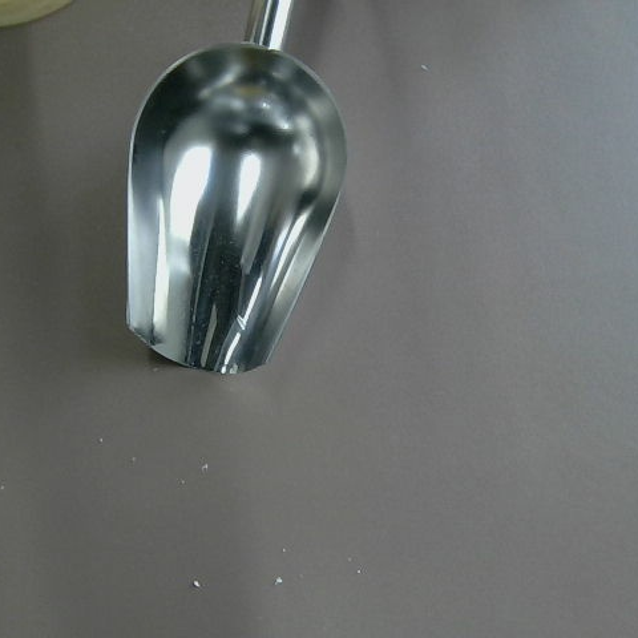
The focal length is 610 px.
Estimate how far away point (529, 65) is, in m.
0.308
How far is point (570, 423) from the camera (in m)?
0.293
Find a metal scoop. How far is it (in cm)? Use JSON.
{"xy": [230, 213], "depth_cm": 28.3}
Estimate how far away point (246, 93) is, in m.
0.277
